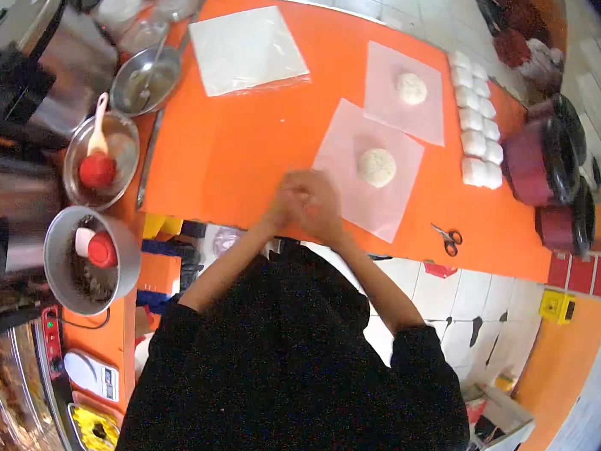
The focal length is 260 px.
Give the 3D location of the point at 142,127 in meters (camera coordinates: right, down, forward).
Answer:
(-0.367, -0.241, 0.509)

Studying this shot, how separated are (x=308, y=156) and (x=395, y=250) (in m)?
0.291

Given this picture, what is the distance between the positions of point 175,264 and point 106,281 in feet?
1.604

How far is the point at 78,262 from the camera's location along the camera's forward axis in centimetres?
47.9

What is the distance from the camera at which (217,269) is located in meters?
0.383

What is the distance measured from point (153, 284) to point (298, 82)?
3.166 ft

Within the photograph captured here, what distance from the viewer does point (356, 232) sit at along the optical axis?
54.9 centimetres

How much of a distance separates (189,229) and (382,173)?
0.965 metres

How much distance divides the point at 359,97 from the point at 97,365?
0.979 meters

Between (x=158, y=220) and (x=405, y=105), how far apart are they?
42.90 inches

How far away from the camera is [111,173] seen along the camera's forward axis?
0.496 meters

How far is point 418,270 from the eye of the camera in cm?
150.3

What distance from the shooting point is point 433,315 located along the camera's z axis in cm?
158.7

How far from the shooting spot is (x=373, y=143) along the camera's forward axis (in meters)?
0.584

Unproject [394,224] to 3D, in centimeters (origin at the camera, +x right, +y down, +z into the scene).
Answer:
(22.5, -0.3, 59.7)

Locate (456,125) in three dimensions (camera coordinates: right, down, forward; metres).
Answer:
(0.453, -0.278, 0.610)

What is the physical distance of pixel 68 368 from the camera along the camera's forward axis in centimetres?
44.6

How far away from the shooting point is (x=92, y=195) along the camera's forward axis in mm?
475
